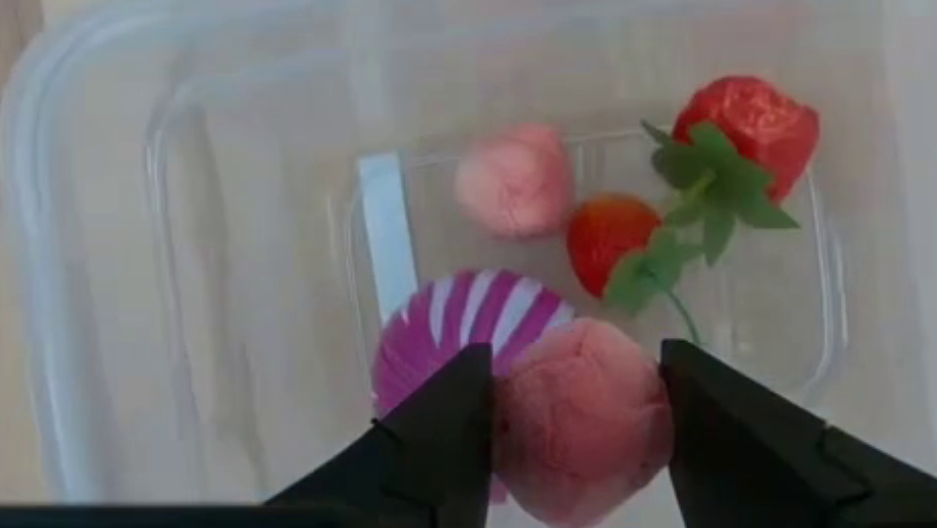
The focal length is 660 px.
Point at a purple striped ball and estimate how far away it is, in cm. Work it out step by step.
Pixel: (449, 329)
Edges: (375, 360), (557, 296)
Size in pixels = √((557 - 375)² + (360 - 296)²) = 193 px
Physical size ≈ 4.4 cm
Distance from the camera = focal length · physical size / size in pixels = 660 · 4.4 / 193 = 15.0 cm
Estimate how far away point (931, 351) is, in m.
0.167
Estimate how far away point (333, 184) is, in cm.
18.8
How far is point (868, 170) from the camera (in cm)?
16.7
